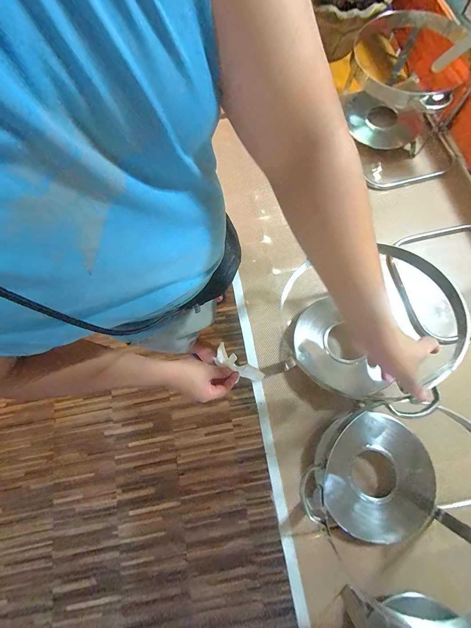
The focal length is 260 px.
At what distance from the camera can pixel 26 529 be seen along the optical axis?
45.80 inches

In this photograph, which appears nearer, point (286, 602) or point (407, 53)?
point (407, 53)

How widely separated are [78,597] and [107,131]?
5.441 ft

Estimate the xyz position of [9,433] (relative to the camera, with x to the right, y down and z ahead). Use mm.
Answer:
(-1112, 587, 1290)

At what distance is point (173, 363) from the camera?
500 millimetres

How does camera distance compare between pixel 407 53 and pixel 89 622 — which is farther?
pixel 89 622

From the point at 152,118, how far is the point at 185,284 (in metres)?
0.216

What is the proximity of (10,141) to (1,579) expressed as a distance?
1.805m

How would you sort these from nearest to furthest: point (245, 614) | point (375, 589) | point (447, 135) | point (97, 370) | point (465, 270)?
point (97, 370) < point (375, 589) < point (465, 270) < point (447, 135) < point (245, 614)

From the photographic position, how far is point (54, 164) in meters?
0.173

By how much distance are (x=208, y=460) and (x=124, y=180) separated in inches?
52.76

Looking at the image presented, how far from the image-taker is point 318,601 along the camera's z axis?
53.2cm

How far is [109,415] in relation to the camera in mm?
1301

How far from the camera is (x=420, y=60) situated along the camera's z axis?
84.2cm

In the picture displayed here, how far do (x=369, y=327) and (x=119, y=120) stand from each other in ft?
1.136

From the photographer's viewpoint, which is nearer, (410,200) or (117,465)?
(410,200)

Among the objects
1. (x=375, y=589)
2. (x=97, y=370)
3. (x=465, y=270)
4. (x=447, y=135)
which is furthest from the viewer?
(x=447, y=135)

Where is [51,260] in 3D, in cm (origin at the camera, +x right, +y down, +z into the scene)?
(-14.3, -4.2, 20.3)

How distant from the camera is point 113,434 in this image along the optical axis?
1.277m

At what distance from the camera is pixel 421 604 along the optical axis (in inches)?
19.61

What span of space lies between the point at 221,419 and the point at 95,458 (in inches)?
24.12

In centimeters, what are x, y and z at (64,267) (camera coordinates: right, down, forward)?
(-14.0, -3.8, 21.4)

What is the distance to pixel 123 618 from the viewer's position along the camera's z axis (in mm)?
1168
